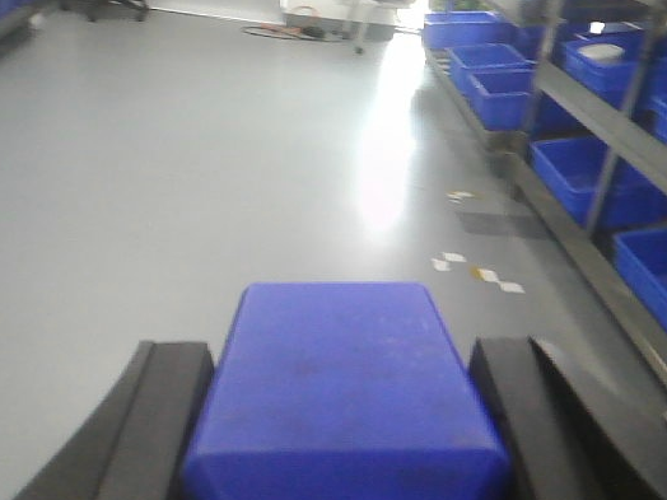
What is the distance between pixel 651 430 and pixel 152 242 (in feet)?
6.548

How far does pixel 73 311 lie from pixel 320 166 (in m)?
1.248

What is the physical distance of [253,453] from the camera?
0.267ft

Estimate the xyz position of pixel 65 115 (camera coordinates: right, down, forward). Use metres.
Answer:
(-1.190, -0.602, 2.814)

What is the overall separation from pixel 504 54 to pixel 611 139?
63.26 inches

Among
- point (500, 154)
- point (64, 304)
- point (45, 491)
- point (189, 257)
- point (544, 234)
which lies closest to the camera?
point (45, 491)

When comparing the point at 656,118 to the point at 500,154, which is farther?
the point at 500,154

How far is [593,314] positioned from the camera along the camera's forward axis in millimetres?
1913

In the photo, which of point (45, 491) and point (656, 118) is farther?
point (656, 118)

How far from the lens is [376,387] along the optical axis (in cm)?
9.3

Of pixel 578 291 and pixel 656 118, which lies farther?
pixel 578 291

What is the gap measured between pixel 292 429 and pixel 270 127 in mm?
2959

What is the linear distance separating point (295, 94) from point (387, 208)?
1.364 meters

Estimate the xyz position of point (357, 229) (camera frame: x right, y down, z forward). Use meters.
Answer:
(0.081, -0.071, 2.196)

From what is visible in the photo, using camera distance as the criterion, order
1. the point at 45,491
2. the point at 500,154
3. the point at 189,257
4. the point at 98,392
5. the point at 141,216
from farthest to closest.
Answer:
the point at 500,154, the point at 141,216, the point at 189,257, the point at 98,392, the point at 45,491

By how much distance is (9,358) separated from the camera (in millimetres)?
1503

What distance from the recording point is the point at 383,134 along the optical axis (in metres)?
3.038

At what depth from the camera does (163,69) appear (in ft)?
11.804

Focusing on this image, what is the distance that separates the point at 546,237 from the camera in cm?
230.8

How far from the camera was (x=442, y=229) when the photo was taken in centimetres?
227.0

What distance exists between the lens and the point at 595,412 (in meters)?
0.085

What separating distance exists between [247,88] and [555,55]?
1728mm

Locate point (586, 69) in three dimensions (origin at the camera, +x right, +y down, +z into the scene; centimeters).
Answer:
(83.4, -59.8, 206.4)
